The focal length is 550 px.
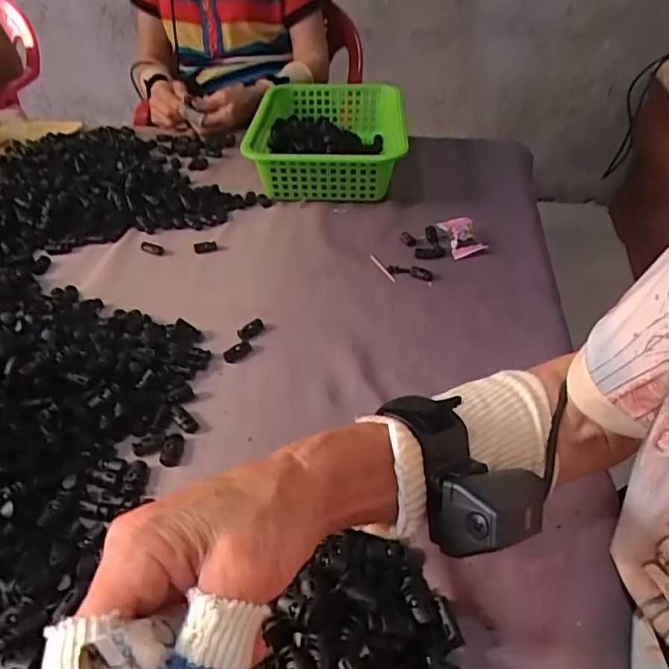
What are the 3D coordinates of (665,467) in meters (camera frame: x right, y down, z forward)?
(0.172, 0.069, 0.286)

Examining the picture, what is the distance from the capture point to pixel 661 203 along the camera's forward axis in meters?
1.45

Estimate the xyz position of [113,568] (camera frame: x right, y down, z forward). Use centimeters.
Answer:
(-7.3, 7.7, 18.1)

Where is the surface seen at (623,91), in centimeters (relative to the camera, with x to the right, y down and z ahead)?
(83.1, -70.0, 158.2)

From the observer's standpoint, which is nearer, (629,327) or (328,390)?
(629,327)

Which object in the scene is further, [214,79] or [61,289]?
[214,79]

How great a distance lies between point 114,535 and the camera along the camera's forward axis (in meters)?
0.19

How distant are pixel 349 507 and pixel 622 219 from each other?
181.8 cm

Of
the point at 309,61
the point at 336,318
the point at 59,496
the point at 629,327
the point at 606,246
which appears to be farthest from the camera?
the point at 606,246

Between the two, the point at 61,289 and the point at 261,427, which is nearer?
the point at 261,427

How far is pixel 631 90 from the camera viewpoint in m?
1.57

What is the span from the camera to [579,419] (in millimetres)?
327

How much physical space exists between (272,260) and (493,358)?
286mm

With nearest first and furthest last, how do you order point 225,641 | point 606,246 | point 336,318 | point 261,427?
1. point 225,641
2. point 261,427
3. point 336,318
4. point 606,246

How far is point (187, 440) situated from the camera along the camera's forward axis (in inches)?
17.99

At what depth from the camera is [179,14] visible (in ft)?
3.34

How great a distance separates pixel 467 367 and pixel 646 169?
55.76 inches

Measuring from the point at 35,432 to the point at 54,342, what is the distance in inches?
3.31

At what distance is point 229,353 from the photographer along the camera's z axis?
53.4 centimetres

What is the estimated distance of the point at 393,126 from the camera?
904 mm

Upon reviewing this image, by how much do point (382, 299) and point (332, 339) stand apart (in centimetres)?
9.2

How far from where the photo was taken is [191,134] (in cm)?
92.9

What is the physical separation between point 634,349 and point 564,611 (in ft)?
0.59
